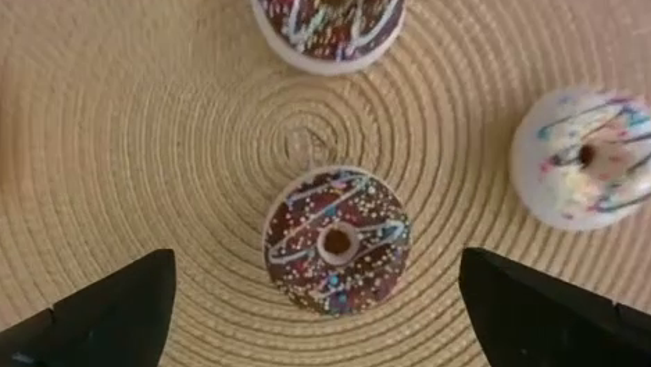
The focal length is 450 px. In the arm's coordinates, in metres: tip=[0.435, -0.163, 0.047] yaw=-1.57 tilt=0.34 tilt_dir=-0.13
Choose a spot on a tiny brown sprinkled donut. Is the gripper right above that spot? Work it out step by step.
Tiny brown sprinkled donut: pixel (336, 238)
Going straight down, the gripper lands at: (316, 255)
Error right in the image ≈ 0.007 m
Error up in the image ≈ 0.005 m
Image right, in the arm's axes = (cos(yaw), sin(yaw)) = (cos(-1.57), sin(-1.57)) = (0.001, -1.000)
Image up, in the arm's axes = (-sin(yaw), cos(yaw)) = (1.000, 0.001)
Move = error right * image right + error up * image up = 0.007 * (0.001, -1.000) + 0.005 * (1.000, 0.001) = (0.005, -0.007) m
Goal = tip + move = (0.435, -0.163) + (0.005, -0.007) = (0.440, -0.170) m
Distance to move = sqrt(0.005^2 + (-0.007)^2) = 0.009 m
Lined up (within 0.02 m)? 0.009 < 0.02, so yes
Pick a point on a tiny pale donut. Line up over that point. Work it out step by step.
Tiny pale donut: pixel (586, 155)
Going straight down, the gripper lands at: (316, 255)
Error right in the image ≈ 0.092 m
Error up in the image ≈ 0.033 m
Image right, in the arm's axes = (cos(yaw), sin(yaw)) = (cos(-1.57), sin(-1.57)) = (0.001, -1.000)
Image up, in the arm's axes = (-sin(yaw), cos(yaw)) = (1.000, 0.001)
Move = error right * image right + error up * image up = 0.092 * (0.001, -1.000) + 0.033 * (1.000, 0.001) = (0.033, -0.092) m
Goal = tip + move = (0.435, -0.163) + (0.033, -0.092) = (0.468, -0.255) m
Distance to move = sqrt(0.033^2 + (-0.092)^2) = 0.098 m
Lined up to begin with (within 0.02 m)? 0.098 >= 0.02, so no
